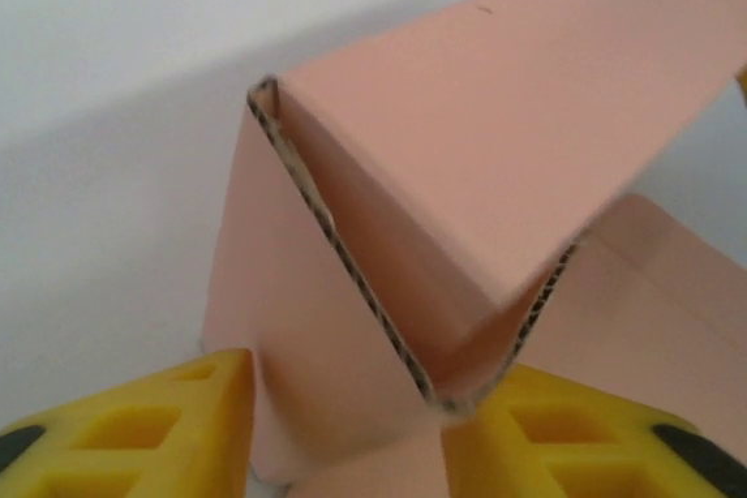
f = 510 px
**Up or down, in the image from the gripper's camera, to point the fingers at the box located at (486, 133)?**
Nudge it up.

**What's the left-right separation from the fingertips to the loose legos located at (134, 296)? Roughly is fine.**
I can't spot any loose legos.

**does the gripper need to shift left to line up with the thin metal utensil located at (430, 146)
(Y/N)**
I'd need a view that shows the thin metal utensil, and this one doesn't.

